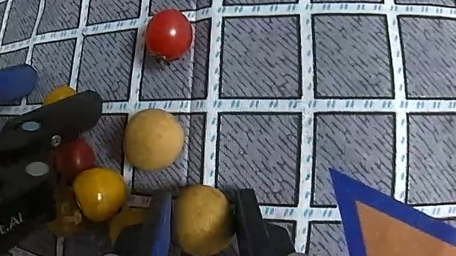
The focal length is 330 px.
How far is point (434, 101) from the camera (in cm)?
11.0
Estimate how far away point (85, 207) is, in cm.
12.8
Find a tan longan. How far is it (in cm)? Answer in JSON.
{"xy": [204, 219], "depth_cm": 10.9}
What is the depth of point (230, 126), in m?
0.14
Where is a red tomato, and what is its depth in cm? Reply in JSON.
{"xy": [169, 34], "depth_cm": 13.3}
